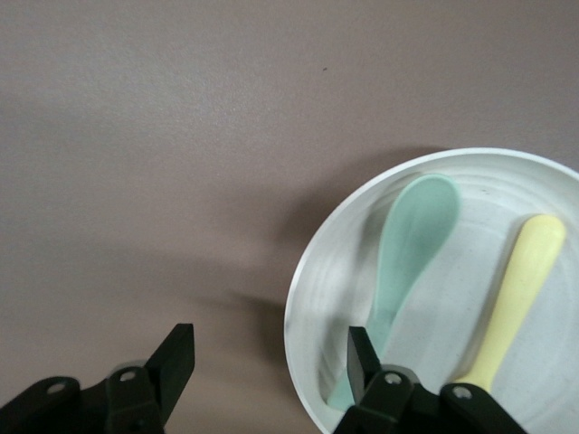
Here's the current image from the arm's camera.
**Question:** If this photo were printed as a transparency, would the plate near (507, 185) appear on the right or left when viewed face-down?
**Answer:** left

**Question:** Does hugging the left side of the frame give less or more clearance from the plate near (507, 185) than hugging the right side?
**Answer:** more

